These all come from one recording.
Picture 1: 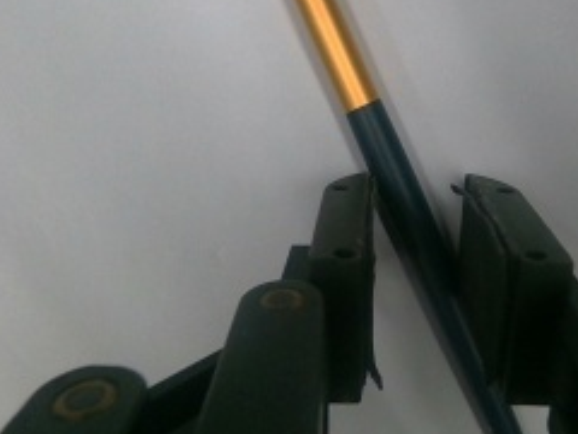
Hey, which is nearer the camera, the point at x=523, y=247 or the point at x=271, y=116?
The point at x=523, y=247
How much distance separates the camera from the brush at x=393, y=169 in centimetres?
Approx. 10.1 cm
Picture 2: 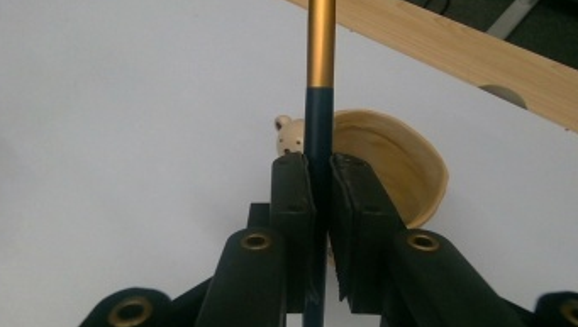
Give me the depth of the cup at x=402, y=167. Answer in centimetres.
Approx. 22.2 cm
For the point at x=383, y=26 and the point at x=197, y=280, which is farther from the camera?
The point at x=383, y=26
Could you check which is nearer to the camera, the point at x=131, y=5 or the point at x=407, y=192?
The point at x=407, y=192
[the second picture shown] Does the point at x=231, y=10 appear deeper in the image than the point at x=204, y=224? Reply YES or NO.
YES
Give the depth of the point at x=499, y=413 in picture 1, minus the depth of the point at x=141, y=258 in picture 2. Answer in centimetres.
-14.8 cm
